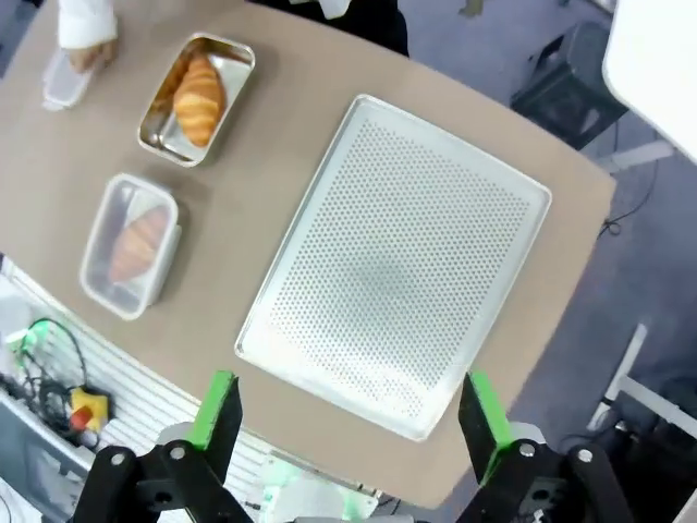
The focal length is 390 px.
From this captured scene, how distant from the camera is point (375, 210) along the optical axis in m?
0.526

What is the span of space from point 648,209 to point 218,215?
1.692m

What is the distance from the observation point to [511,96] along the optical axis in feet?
4.493

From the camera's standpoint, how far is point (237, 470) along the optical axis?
2.351ft

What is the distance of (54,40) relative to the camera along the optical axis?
0.539 meters

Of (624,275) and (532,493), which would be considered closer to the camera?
(532,493)

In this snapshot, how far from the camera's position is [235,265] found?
21.45 inches

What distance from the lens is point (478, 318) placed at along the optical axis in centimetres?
52.6

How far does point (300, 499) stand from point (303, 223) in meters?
0.492

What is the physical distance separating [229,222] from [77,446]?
2.395 feet

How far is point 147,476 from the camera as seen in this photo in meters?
0.082

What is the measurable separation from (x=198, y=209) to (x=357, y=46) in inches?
13.07

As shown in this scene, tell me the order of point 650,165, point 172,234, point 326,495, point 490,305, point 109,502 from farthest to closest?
1. point 650,165
2. point 326,495
3. point 490,305
4. point 172,234
5. point 109,502

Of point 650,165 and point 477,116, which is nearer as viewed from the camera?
point 477,116

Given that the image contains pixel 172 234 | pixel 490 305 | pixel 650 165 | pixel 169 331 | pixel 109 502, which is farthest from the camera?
pixel 650 165

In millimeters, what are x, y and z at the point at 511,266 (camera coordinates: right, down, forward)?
(225, -3, 518)

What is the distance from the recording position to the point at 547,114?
48.09 inches

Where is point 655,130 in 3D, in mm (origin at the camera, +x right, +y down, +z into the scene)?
(1377, -623, 1316)

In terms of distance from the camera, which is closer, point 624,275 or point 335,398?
point 335,398

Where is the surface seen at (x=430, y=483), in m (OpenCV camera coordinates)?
(0.128, 0.338, 0.549)

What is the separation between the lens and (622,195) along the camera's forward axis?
135.2 centimetres

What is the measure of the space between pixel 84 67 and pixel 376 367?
66.2 centimetres

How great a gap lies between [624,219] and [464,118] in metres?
1.301
